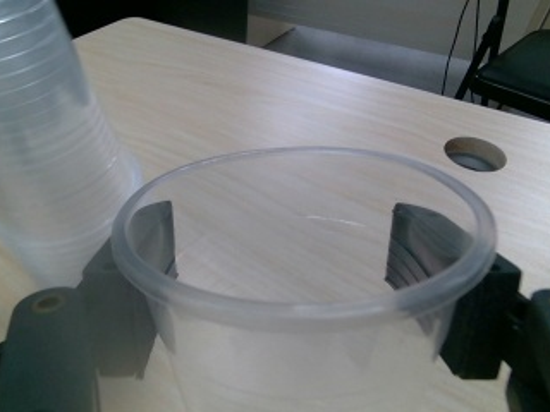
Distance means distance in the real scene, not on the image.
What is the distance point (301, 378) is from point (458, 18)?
63.08 inches

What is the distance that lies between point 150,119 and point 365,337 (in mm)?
367

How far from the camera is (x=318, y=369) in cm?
6.5

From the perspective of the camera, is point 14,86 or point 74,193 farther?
point 74,193

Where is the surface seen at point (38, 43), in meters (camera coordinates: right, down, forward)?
(-0.079, -0.055, 0.119)

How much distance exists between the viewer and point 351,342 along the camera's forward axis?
62mm

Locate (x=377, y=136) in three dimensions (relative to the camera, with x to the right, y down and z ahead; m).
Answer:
(0.095, -0.065, 0.356)

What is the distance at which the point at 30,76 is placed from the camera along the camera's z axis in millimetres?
120

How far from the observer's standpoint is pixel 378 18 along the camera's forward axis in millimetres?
1519

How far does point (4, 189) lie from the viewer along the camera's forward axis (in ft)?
0.441

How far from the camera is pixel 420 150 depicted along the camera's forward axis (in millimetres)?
342

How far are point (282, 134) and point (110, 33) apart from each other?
0.371 m

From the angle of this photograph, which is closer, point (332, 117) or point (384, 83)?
point (332, 117)

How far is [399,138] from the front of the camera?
13.96 inches

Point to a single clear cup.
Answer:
(298, 284)

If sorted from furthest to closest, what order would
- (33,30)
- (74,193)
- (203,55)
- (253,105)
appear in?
(203,55), (253,105), (74,193), (33,30)

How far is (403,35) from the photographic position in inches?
59.30

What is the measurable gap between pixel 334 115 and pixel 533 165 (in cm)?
17.6
